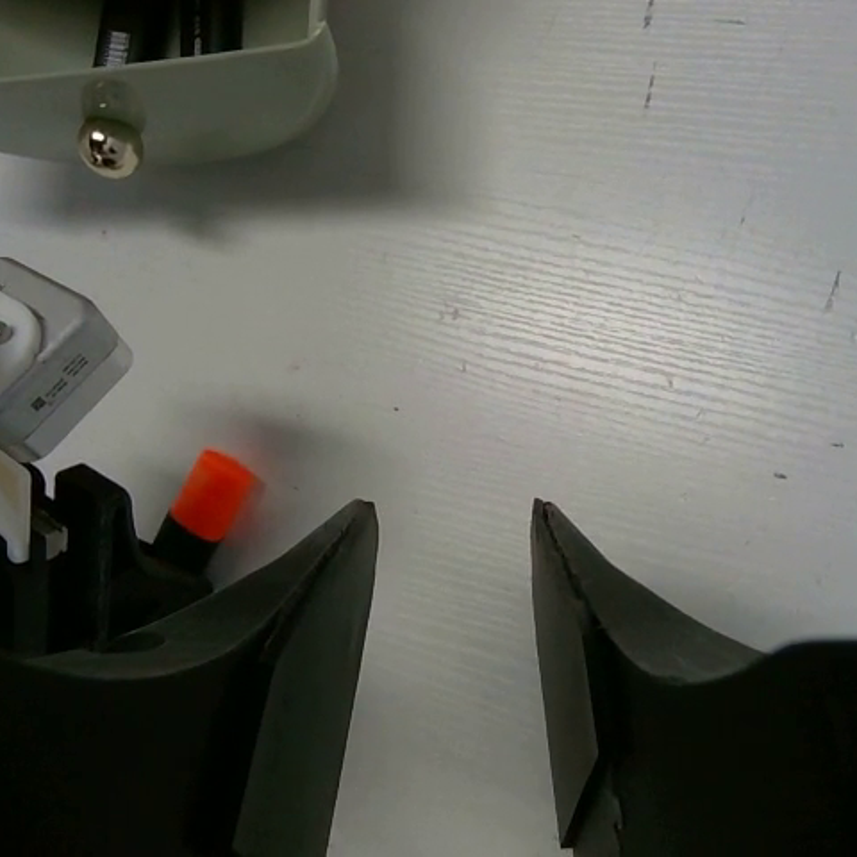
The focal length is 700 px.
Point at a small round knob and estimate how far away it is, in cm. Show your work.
Position in the image: (111, 147)
Endpoints: (79, 148), (141, 148)
Apparent size = 141 - 79 = 62 px
Actual size ≈ 2.3 cm
Depth = focal length * actual size / apparent size = 700 * 2.3 / 62 = 26.0 cm
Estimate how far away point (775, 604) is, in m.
0.248
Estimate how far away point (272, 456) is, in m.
0.306
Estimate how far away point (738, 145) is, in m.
0.258
